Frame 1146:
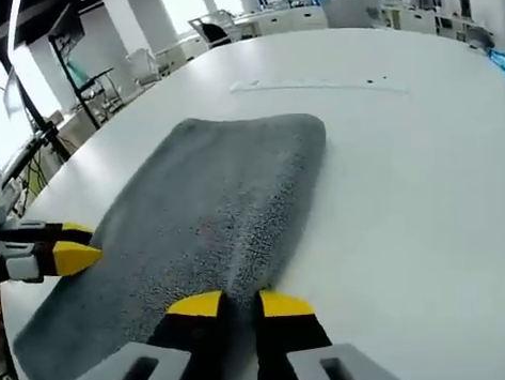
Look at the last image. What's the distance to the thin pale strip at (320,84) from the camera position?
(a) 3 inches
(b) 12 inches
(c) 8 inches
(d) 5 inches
b
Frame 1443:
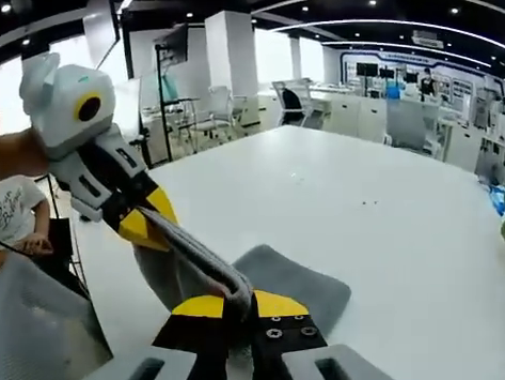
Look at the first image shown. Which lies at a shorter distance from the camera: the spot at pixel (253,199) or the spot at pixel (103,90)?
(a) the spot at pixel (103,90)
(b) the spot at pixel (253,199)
b
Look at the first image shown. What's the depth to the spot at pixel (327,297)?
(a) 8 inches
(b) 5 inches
b
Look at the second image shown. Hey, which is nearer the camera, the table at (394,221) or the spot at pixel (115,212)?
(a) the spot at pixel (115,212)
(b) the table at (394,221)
a
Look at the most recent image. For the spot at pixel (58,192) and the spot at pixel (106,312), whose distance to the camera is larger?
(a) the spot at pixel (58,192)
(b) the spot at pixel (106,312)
a
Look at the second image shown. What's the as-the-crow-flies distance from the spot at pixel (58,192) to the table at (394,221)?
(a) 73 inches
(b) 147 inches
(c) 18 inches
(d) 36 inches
b
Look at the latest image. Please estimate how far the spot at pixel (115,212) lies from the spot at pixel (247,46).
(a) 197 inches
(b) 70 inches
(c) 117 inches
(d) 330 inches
a
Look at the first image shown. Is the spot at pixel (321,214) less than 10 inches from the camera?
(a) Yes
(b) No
a
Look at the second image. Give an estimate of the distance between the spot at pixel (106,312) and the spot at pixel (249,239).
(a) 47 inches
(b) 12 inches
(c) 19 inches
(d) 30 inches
b
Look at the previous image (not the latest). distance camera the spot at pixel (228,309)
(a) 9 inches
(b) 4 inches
b
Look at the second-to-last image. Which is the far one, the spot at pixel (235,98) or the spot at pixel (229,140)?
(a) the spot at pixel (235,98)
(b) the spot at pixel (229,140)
a
